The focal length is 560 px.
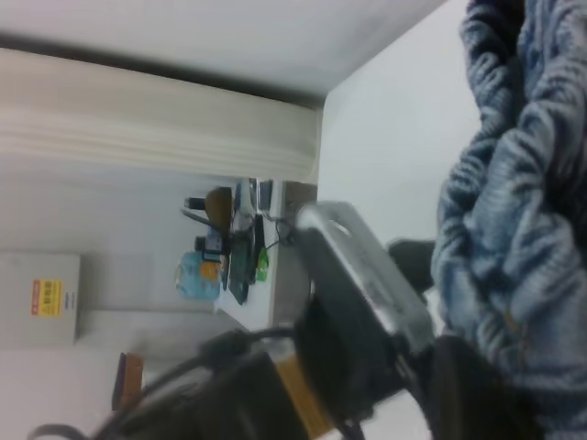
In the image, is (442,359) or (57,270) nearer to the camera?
(442,359)

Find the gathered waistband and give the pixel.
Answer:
[514,211]

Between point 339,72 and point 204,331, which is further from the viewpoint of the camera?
point 204,331

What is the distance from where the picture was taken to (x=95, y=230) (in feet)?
10.412

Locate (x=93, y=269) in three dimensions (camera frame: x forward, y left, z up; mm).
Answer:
(3173, 1106, -250)

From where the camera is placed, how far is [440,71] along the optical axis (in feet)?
1.832

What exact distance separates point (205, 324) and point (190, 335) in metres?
0.107

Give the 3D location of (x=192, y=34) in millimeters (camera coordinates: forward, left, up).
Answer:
(879, 151, 299)

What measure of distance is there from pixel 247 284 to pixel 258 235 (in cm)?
23.1

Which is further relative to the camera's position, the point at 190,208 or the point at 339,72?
the point at 190,208

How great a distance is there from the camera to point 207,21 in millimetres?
825

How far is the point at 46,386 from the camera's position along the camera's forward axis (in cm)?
311.9

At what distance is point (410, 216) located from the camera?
1.971ft

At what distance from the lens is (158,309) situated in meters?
3.265

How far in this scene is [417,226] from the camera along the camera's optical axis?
582 millimetres

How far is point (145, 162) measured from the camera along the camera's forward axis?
104.7cm

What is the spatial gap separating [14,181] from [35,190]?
0.116 m

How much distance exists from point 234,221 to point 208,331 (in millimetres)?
1066
